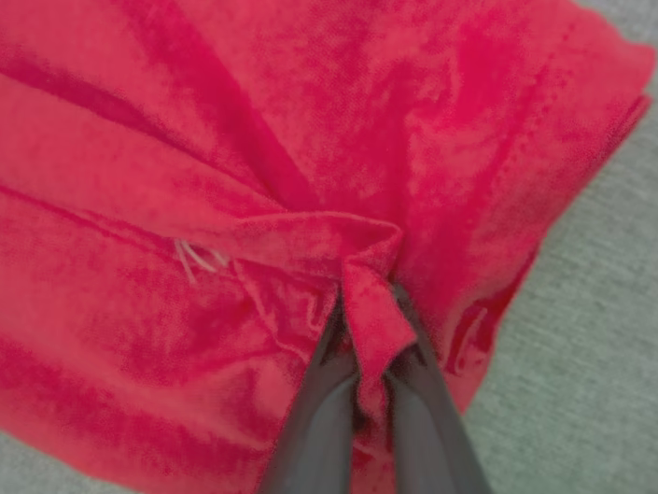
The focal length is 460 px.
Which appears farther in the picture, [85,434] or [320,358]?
[85,434]

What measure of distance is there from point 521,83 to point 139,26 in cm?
7.9

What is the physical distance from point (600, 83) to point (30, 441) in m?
0.146

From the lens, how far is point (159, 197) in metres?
0.097

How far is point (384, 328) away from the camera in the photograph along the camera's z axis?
0.078m

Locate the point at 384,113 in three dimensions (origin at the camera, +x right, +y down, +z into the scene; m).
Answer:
(0.011, -0.027, 0.095)

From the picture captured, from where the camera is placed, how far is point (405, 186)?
0.093m

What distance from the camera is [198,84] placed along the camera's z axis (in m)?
0.100

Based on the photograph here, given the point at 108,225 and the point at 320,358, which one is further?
the point at 108,225

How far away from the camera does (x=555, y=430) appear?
0.097 m

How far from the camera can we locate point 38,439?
10.7cm

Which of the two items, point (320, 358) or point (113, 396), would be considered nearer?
point (320, 358)

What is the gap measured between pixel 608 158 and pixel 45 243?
120mm

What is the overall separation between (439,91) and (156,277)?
7.2cm

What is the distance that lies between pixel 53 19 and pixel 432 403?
108 millimetres

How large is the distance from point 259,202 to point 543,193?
0.057m

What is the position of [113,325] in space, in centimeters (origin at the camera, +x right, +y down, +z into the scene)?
(-4.6, 1.7, 10.1)

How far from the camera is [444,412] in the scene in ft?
0.220

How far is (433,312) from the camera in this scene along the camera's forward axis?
9.1cm

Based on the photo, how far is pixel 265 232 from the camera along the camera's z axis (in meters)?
0.094

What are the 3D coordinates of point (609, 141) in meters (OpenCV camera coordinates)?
(0.055, -0.021, 0.086)
